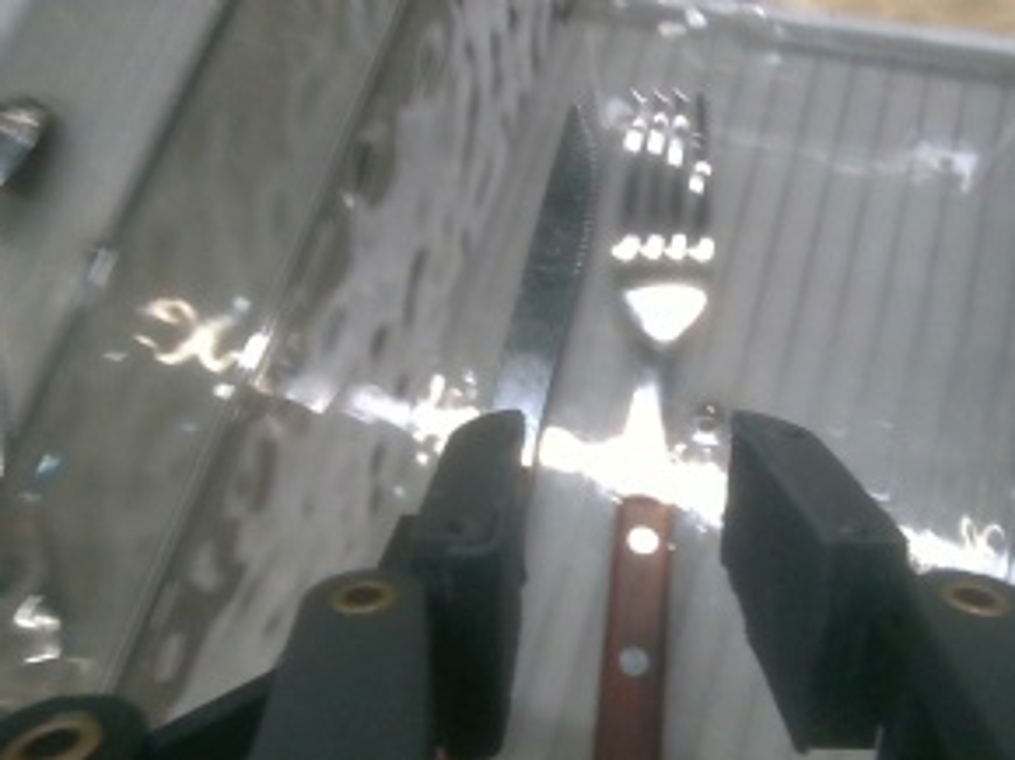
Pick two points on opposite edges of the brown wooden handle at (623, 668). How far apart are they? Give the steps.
Real size ≈ 1.4 cm
Edge pixels: (602, 668), (662, 670)
Apparent size = √((662 - 602)² + (670 - 668)²) = 60 px
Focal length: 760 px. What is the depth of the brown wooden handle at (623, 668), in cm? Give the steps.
Depth = focal length · real size / apparent size = 760 · 1.4 / 60 = 17.7 cm
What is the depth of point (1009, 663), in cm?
6.0
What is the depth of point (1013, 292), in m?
0.19
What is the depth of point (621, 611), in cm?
17.8
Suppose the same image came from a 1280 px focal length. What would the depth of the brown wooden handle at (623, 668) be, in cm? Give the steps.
Depth = focal length · real size / apparent size = 1280 · 1.4 / 60 = 29.9 cm
